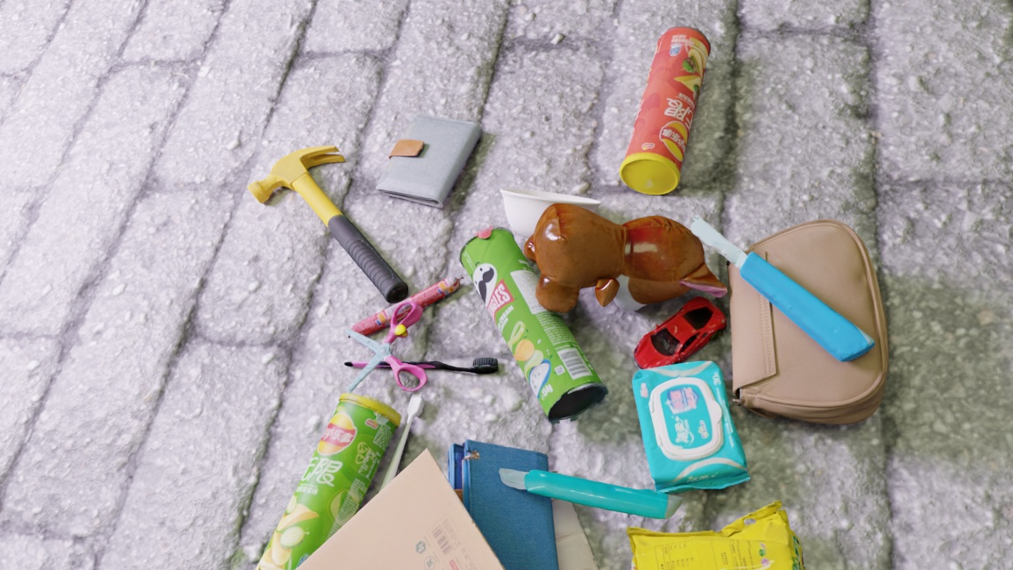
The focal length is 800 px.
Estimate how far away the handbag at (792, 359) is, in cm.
80.5
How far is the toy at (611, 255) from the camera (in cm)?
85.8
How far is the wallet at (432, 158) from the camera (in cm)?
105.6
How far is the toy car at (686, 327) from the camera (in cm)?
86.2
